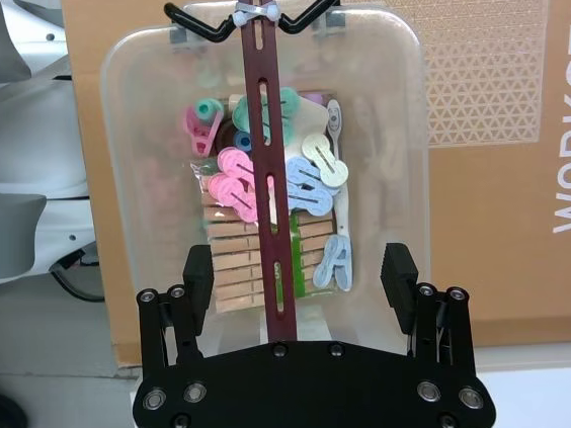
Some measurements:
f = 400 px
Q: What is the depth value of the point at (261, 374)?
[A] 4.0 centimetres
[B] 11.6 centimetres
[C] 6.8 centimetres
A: B
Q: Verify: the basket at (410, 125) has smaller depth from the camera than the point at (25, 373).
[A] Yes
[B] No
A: A
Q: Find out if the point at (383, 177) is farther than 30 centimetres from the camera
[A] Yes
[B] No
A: A
